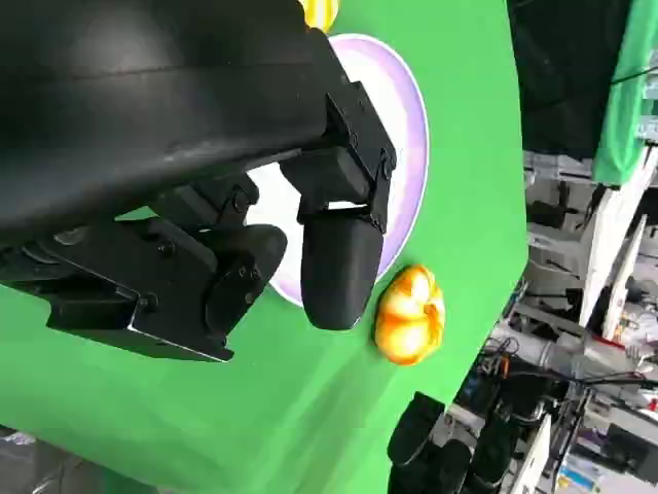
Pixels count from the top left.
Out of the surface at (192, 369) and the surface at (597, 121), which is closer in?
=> the surface at (192, 369)
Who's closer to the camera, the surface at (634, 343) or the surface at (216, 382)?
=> the surface at (216, 382)
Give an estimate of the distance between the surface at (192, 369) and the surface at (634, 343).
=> 95.8 inches
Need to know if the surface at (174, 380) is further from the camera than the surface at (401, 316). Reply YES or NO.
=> NO
